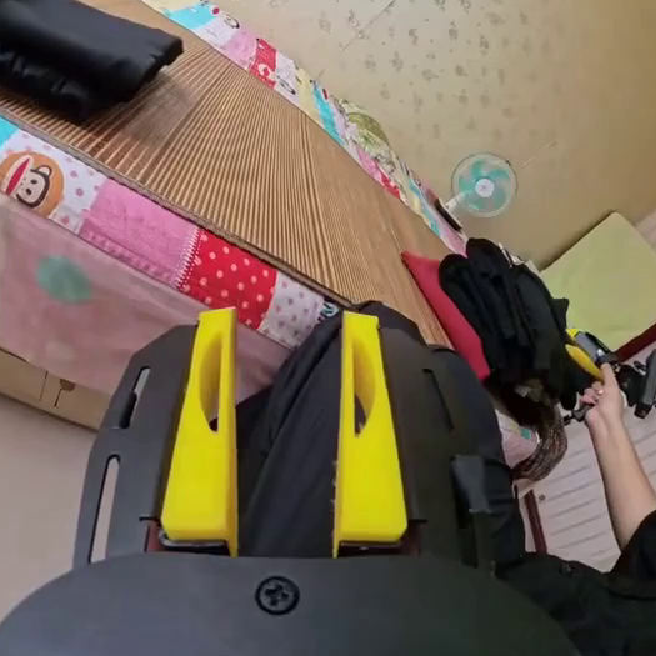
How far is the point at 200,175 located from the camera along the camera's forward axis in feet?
1.623

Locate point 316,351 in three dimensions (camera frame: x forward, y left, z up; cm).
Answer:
(44.0, 1.4, -3.0)

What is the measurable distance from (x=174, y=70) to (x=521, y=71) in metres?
2.349

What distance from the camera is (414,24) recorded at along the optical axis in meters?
1.618

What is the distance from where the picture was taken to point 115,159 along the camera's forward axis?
1.236ft

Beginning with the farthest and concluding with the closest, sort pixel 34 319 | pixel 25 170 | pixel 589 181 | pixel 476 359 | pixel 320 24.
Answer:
pixel 589 181 → pixel 320 24 → pixel 476 359 → pixel 34 319 → pixel 25 170

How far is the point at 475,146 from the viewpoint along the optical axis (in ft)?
7.463

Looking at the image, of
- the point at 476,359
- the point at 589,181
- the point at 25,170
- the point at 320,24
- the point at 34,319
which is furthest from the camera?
the point at 589,181

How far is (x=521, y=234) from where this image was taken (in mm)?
2903

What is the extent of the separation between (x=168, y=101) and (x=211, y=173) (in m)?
0.229

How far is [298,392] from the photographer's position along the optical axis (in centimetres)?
42.0

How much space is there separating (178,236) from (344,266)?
35.0 cm

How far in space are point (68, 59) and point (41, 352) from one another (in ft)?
1.461

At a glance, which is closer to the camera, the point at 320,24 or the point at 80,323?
the point at 80,323

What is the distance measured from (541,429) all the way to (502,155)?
2062mm

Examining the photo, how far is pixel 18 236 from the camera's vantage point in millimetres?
298

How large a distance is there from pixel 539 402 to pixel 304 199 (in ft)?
3.675

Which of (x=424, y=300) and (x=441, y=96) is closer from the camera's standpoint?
(x=424, y=300)

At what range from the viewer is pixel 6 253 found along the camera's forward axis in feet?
1.003

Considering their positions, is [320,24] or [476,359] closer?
[476,359]

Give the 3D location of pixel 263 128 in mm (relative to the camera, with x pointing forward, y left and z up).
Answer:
(819, 162, 522)

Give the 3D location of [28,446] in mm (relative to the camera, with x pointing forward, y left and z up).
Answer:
(645, 742, -305)

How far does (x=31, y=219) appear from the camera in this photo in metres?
0.292
